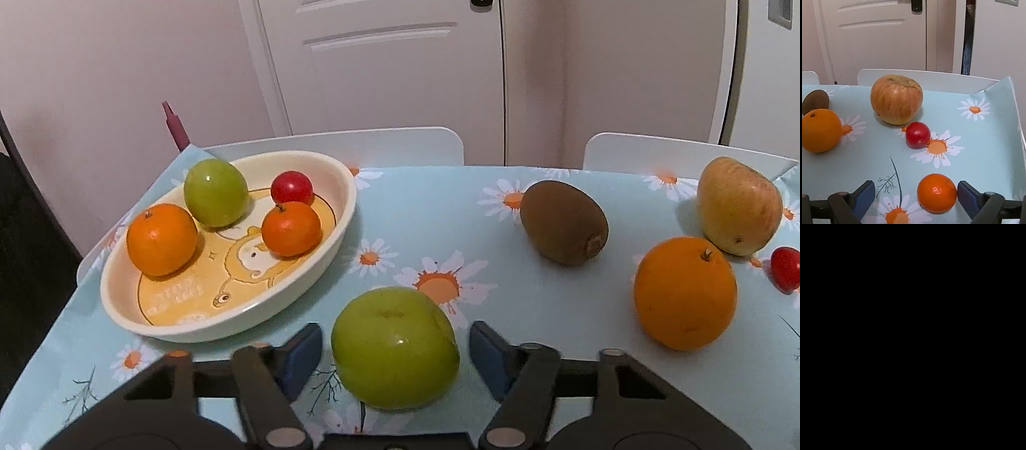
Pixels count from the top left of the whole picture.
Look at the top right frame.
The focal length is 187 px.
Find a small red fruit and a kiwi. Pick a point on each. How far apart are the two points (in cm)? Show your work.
Small red fruit: pixel (917, 135), depth: about 21.4 cm
Kiwi: pixel (815, 101), depth: about 26.1 cm
Difference in the image plane: about 17.0 cm
Depth difference = 26.1 - 21.4 = 4.7 cm
Straight-line distance = sqrt(difference in the image plane^2 + depth difference^2) = sqrt(17.0^2 + 4.7^2) = 17.6 cm
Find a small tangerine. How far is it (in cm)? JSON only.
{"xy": [936, 193], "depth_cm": 13.6}
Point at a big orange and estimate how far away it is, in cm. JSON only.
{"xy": [820, 130], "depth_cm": 19.7}
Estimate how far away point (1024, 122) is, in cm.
40.1
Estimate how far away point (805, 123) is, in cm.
19.6
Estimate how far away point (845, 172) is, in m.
0.200
